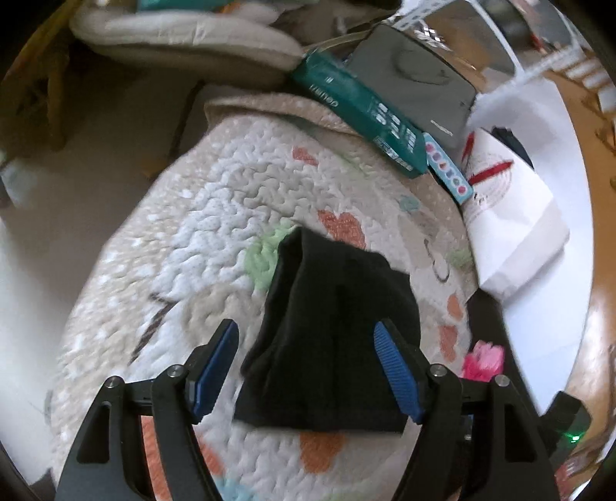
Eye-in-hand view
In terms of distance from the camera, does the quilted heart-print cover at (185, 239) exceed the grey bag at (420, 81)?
No.

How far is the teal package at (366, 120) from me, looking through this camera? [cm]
About 36.5 cm from the camera.

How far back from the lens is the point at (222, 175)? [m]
Depth: 0.237 m.

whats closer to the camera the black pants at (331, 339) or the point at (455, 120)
The closer one is the black pants at (331, 339).

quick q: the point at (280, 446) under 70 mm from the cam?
No.

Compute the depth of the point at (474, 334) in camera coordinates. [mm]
513 mm or so.

